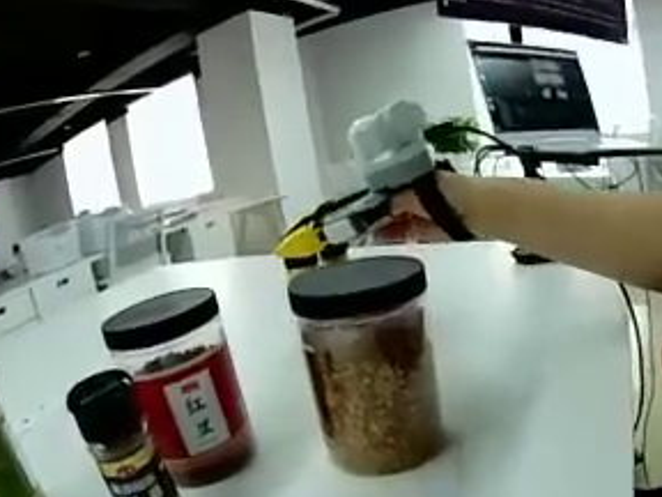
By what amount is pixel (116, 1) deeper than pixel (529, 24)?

2.41 m

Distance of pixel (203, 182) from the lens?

5.43 m

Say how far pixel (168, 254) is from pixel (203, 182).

2.45 m

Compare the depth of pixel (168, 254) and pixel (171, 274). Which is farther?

pixel (168, 254)

